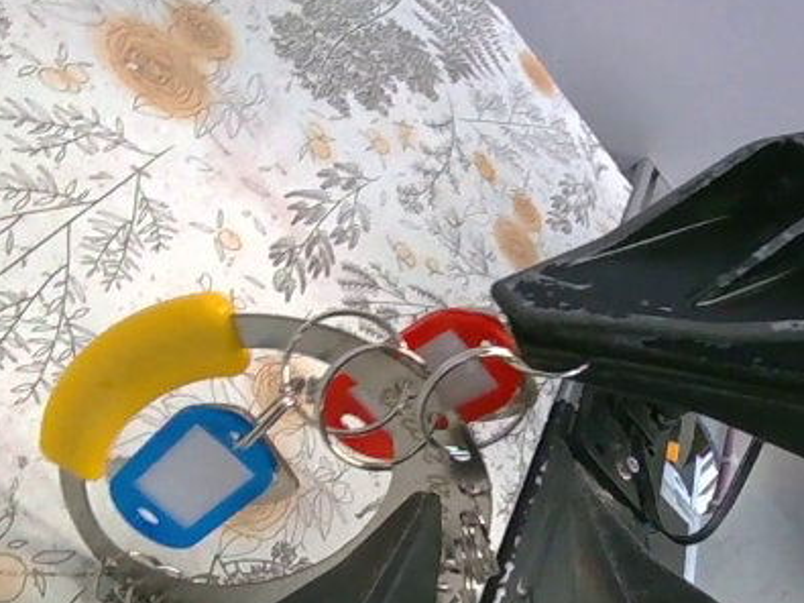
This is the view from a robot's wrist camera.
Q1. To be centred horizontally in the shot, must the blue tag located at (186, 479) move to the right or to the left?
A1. right

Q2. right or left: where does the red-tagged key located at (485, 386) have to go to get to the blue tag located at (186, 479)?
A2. left

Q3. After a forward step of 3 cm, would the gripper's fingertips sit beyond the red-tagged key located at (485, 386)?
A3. yes

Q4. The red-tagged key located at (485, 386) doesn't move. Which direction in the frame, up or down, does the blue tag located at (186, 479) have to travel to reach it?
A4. up

